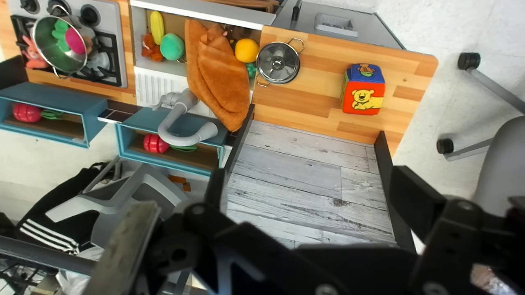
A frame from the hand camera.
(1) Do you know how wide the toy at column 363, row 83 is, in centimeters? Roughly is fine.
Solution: 9 centimeters
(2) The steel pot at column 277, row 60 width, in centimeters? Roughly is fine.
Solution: 10 centimeters
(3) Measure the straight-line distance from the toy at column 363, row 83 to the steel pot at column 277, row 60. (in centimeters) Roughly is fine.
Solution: 20 centimeters
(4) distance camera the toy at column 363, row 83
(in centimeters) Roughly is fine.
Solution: 66 centimeters
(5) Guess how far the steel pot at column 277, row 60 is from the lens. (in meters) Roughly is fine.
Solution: 0.69 meters
